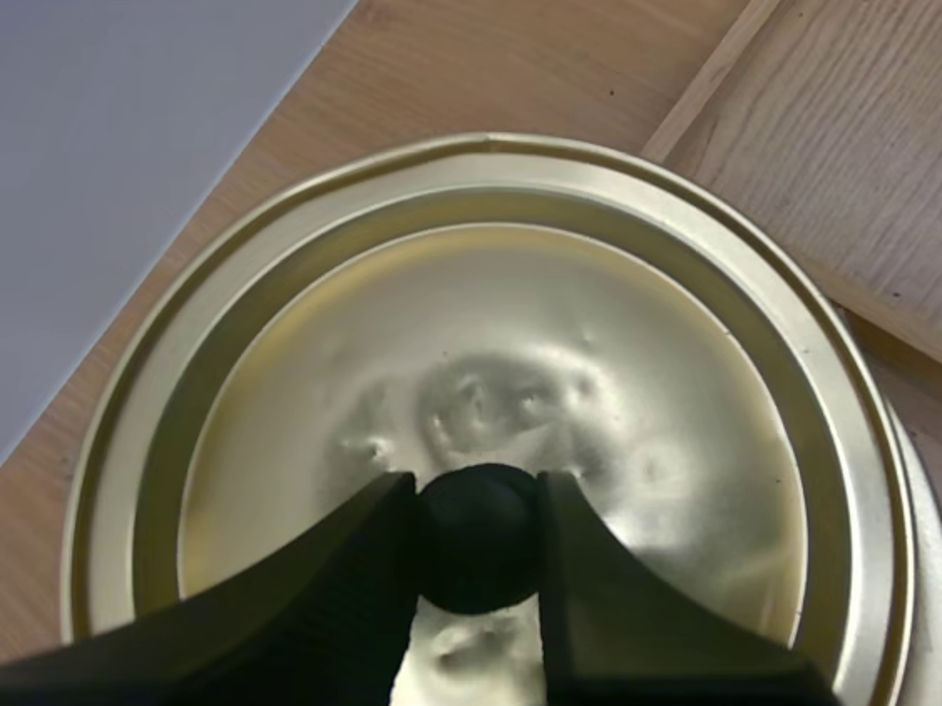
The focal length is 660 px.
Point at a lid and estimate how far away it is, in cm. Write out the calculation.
Position in the image: (526, 301)
Edge pixels: (121, 365), (898, 456)
Size in the image = √((898 - 121)² + (456 - 365)²) = 782 px
True size ≈ 16.2 cm
Distance = focal length · true size / size in the image = 660 · 16.2 / 782 = 13.7 cm
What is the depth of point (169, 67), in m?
0.280
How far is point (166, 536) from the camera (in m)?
0.135
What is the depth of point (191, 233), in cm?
26.0
